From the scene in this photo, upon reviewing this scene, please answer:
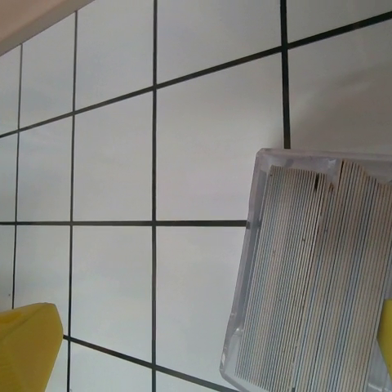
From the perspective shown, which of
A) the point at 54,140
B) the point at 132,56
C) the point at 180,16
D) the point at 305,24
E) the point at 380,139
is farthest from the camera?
the point at 54,140

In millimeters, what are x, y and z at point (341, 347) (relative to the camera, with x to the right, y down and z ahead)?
(49, 51, 105)

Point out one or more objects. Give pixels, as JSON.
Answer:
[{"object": "tray", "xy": [244, 310]}]

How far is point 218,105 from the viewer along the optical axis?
206 millimetres

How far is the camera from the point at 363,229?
10.5 centimetres

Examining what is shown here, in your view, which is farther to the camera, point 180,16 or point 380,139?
point 180,16

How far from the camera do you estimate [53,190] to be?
0.310m

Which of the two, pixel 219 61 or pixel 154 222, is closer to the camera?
pixel 219 61

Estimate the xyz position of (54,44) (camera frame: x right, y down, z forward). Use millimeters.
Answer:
(-138, -149, 323)

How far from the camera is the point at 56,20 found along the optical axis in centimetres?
32.4

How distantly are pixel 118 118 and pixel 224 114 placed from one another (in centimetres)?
10.0

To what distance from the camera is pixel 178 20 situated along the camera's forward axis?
0.755 ft

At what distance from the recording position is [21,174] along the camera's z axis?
0.346 m

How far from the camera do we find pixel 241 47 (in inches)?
7.80

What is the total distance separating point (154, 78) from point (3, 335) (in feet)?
0.676

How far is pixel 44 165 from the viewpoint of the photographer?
0.322 meters

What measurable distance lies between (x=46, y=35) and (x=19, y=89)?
6.8 cm

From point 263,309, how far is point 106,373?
0.189 metres
